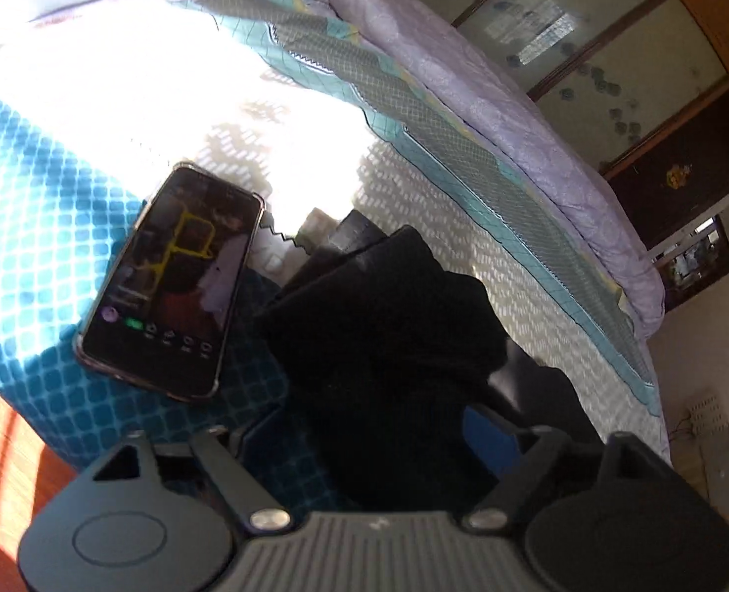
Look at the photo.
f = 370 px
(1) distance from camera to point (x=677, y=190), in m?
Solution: I'd say 1.936 m.
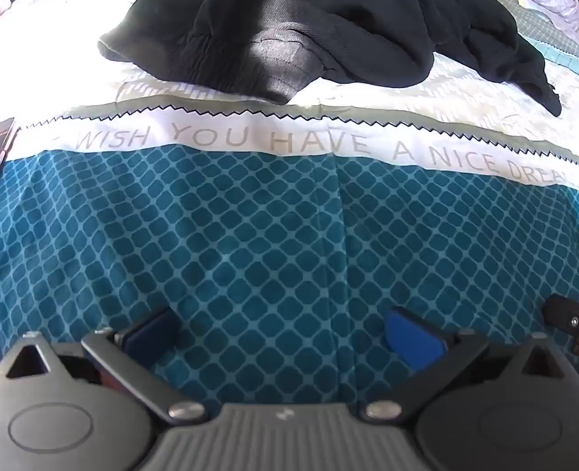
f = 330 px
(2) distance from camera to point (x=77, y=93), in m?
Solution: I'd say 0.259 m.
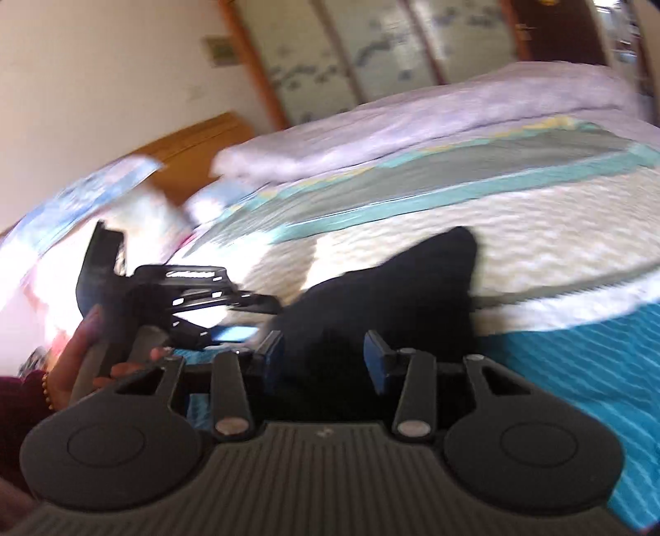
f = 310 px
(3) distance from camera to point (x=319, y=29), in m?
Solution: I'd say 1.842 m.
